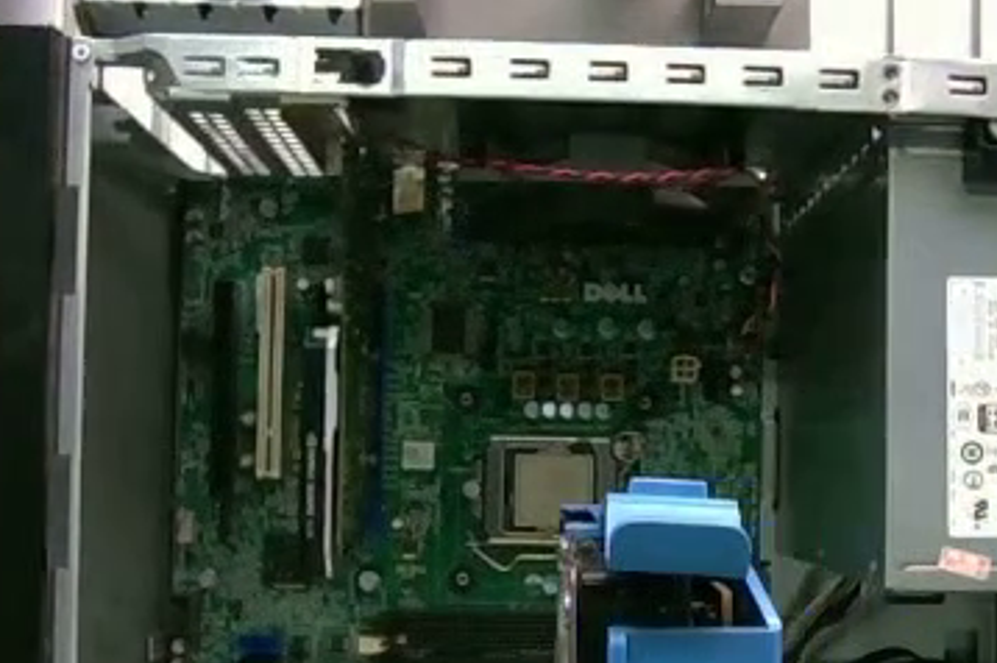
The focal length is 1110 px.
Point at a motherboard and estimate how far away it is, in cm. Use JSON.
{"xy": [435, 355], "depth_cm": 46.1}
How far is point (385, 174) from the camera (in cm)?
44.1
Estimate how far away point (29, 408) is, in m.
0.300
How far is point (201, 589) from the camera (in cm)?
45.4
